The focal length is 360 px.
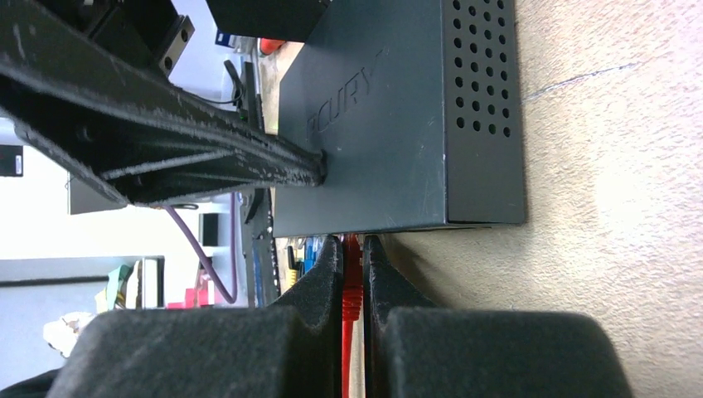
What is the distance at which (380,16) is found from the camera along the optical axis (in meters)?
0.113

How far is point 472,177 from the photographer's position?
0.084 meters

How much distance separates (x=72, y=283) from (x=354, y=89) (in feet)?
9.882

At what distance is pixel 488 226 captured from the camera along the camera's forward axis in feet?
0.316

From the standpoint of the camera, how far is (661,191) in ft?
0.222

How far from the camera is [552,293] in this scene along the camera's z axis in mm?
87

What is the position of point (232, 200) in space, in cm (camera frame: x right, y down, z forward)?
(-18.5, -0.6, 52.9)

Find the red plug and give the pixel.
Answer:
(351, 286)

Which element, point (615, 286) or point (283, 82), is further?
point (283, 82)

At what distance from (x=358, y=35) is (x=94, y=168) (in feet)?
0.340

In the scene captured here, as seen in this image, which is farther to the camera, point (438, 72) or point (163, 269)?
point (163, 269)

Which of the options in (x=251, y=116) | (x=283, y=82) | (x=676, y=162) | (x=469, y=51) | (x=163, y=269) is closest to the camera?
(x=676, y=162)

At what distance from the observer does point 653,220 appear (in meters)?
0.069

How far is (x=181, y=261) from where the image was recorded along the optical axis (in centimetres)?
239.5

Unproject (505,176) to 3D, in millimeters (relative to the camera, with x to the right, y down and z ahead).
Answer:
(37, -7, 89)

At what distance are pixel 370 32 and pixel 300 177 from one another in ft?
0.194

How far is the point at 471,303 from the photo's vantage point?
11.1cm

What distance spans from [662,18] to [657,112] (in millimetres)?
18
